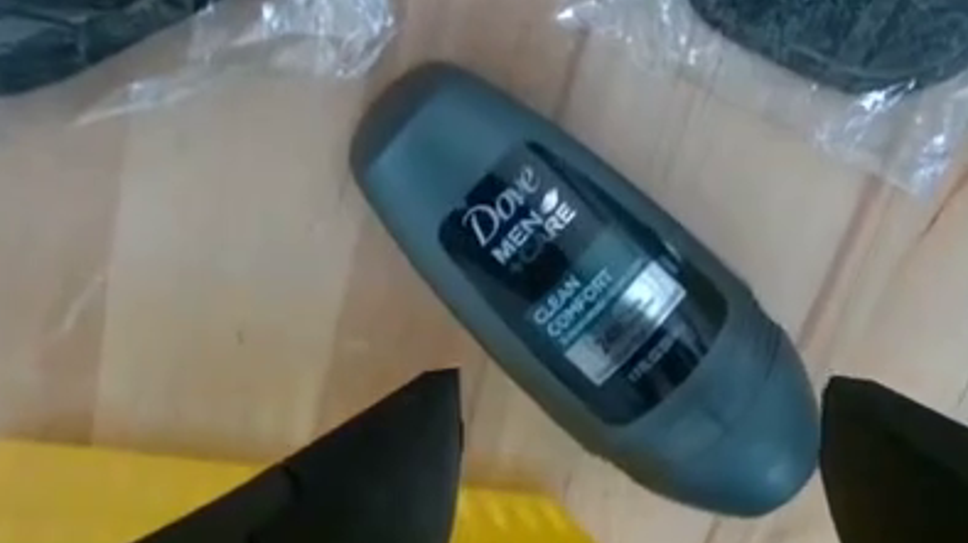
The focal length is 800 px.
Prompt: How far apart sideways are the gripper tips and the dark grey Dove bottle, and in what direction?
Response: Something like 6 millimetres left.

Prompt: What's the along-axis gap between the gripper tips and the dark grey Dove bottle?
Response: 36 millimetres from the fingertips.

